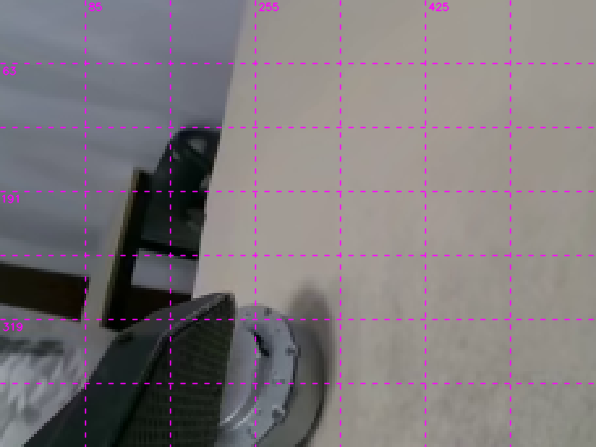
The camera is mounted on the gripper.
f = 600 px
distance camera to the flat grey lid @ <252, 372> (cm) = 30.4
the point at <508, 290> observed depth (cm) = 21.1
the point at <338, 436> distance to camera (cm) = 29.6
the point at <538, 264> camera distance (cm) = 20.0
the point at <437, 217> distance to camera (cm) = 26.5
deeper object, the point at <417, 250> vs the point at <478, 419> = point at <417, 250>
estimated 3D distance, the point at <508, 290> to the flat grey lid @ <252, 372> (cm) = 14.6
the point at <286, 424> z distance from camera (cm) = 30.2
